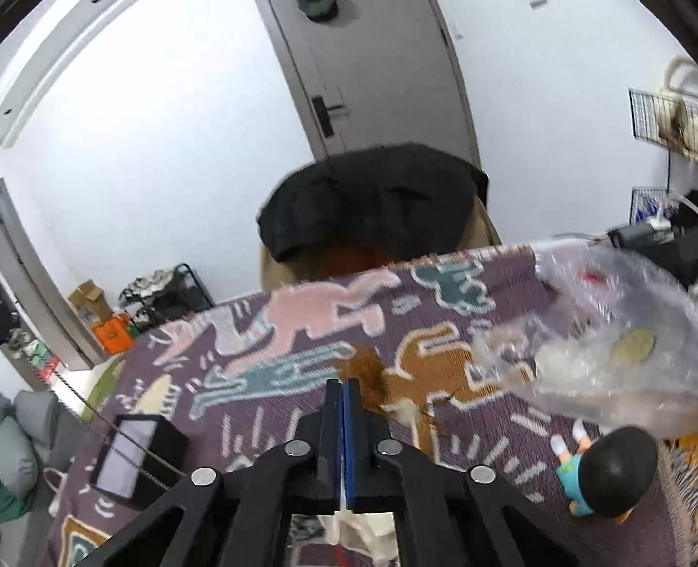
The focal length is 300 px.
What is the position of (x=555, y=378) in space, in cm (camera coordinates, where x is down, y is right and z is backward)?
(6.6, 15.5, -17.7)

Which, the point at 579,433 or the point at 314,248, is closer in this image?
the point at 579,433

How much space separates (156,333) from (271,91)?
1.36 meters

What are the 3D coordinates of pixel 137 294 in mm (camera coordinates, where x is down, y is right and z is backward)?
(40, -1413, -1651)

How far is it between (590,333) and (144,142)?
81.08 inches

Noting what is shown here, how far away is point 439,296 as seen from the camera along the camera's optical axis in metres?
0.39

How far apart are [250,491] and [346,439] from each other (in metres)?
0.03

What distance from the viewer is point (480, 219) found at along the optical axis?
21.63 inches

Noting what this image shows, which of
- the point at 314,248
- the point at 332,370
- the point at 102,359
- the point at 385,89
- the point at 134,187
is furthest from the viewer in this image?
the point at 102,359

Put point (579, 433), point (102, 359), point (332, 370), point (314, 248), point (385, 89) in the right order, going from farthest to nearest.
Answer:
point (102, 359) → point (385, 89) → point (314, 248) → point (332, 370) → point (579, 433)

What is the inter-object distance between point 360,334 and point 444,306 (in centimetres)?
11.6

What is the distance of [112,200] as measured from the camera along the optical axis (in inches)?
60.01

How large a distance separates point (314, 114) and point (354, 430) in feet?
5.25

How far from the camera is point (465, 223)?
0.53 meters

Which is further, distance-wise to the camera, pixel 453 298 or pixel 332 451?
pixel 453 298

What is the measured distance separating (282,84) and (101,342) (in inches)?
99.70

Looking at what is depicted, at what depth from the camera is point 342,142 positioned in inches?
57.77

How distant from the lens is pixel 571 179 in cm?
74.0

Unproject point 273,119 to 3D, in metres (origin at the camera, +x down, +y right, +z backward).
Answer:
(-0.880, -0.388, -1.388)

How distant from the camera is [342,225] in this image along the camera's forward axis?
0.62 meters

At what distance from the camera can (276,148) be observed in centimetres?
147.9

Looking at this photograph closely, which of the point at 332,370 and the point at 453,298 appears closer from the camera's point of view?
the point at 332,370

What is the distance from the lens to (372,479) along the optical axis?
0.07 meters
